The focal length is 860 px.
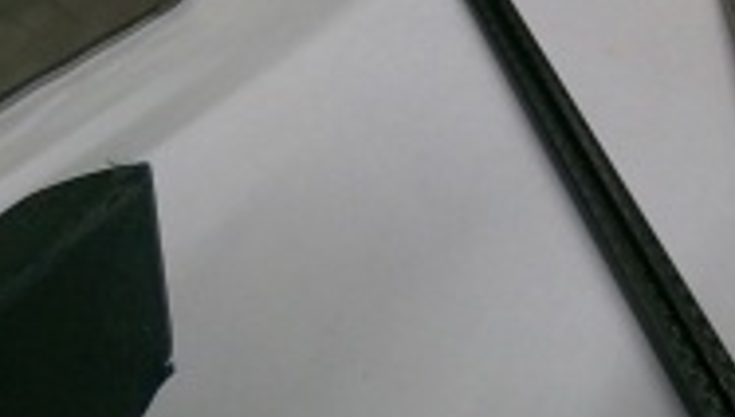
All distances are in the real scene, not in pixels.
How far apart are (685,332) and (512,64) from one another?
0.253 feet

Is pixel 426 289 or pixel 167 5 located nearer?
pixel 426 289

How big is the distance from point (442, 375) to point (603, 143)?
6.9cm

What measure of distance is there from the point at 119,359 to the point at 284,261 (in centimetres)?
9.0

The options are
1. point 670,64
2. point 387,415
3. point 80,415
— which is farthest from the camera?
point 670,64

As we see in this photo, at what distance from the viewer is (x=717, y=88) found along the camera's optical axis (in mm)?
203

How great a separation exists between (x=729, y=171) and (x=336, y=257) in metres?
0.092

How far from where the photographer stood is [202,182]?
187 mm

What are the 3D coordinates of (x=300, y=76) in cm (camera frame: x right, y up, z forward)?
(-1.5, 3.1, 20.4)

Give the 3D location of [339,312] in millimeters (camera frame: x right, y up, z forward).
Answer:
(-5, -20, 169)

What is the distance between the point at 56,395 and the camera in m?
0.077

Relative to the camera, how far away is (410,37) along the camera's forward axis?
0.212 metres

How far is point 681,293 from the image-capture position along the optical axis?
0.167 meters

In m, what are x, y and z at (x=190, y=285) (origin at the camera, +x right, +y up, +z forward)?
(-0.033, -0.014, 0.173)

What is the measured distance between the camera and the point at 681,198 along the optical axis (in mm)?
184

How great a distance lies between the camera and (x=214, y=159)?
0.190 meters

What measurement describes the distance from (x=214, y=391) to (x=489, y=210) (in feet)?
0.214

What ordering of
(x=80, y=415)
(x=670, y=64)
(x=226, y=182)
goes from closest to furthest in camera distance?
(x=80, y=415) < (x=226, y=182) < (x=670, y=64)

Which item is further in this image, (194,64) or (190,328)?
(194,64)

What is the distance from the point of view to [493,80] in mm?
204

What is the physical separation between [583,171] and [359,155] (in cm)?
5.0

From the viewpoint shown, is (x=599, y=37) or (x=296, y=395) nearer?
(x=296, y=395)

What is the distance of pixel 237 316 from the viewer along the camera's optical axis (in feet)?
0.555
